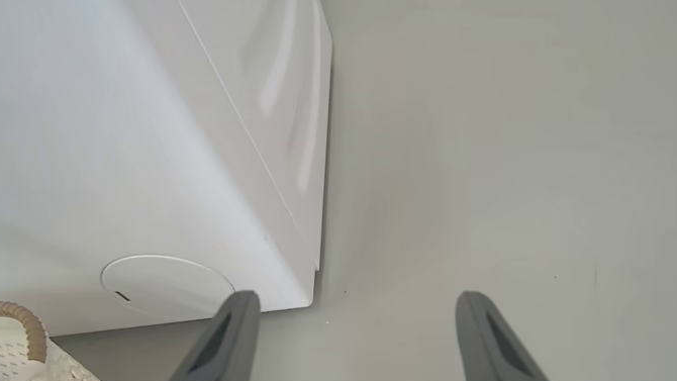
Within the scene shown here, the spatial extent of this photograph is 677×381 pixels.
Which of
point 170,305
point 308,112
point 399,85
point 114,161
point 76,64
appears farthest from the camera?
point 399,85

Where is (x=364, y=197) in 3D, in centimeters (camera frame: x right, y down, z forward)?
(2.6, 0.7, 50.7)

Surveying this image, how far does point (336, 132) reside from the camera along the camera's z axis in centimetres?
58.2

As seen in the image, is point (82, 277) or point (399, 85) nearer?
point (82, 277)

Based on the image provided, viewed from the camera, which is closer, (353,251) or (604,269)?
(604,269)

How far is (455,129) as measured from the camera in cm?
53.3

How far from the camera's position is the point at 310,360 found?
1.335ft

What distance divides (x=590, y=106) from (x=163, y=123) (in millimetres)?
419

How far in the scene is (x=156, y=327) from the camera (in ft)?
1.542

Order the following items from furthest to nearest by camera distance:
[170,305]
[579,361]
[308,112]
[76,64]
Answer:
[308,112], [170,305], [579,361], [76,64]

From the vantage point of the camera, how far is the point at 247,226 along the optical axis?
328 mm

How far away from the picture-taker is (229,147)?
0.993 feet

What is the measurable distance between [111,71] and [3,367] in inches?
13.23

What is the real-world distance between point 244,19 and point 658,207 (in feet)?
1.175

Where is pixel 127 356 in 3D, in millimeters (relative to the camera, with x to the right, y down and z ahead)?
(-194, 153, 456)

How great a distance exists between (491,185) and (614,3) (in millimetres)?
305

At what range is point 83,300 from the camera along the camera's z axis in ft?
1.365

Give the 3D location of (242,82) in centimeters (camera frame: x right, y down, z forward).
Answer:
(-6.4, -7.1, 33.8)

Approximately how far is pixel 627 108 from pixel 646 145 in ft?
0.164

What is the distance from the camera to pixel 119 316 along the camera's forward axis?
437 millimetres

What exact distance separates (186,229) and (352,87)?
1.157ft

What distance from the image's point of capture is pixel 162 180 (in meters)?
0.293

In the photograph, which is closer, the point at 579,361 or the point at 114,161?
the point at 114,161
